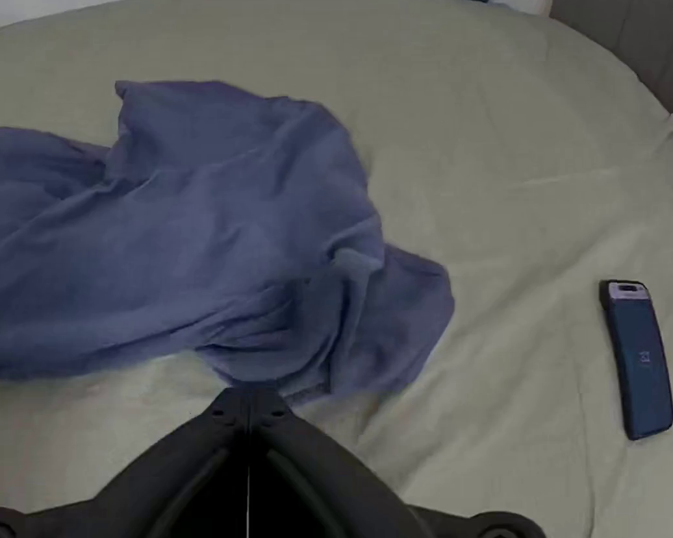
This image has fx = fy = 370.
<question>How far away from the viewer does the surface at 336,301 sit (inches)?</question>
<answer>roughly 10.0 in</answer>
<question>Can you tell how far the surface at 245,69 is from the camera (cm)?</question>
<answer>roughly 43.6 cm</answer>
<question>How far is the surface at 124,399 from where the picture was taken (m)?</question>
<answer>roughly 0.209 m</answer>
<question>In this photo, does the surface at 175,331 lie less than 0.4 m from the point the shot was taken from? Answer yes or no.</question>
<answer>yes</answer>
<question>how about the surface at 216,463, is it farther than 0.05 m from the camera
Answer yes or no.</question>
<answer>yes</answer>
